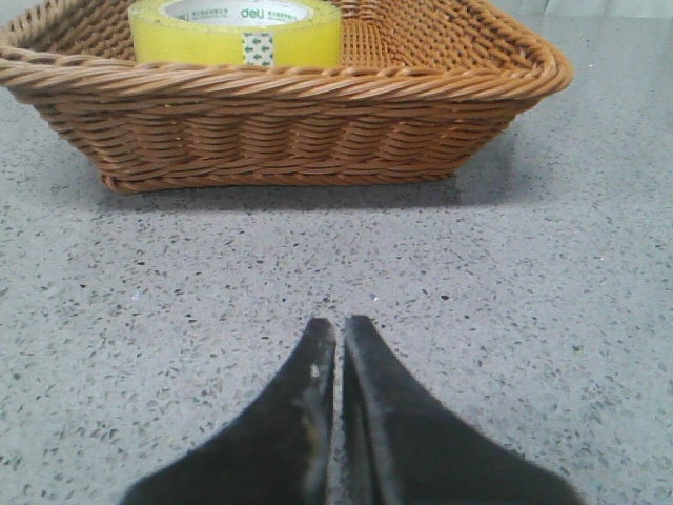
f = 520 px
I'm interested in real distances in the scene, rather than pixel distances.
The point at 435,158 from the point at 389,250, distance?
~56 mm

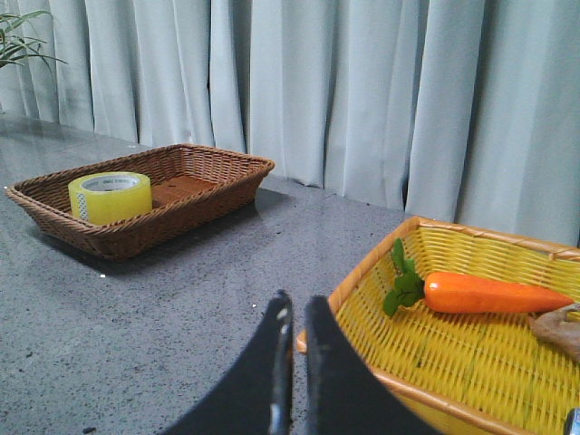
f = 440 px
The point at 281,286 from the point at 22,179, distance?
~614 mm

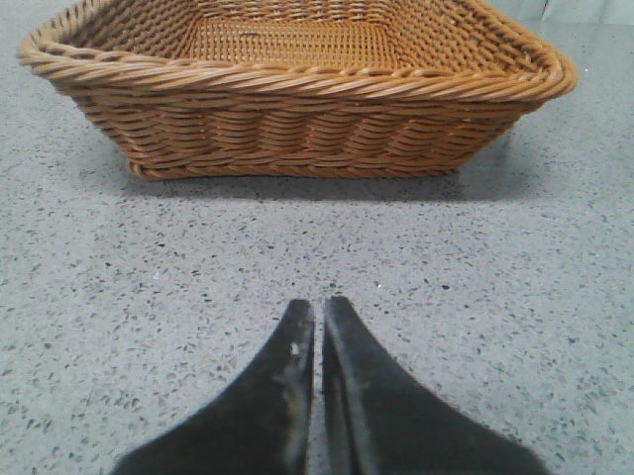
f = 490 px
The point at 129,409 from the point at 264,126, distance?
~124 mm

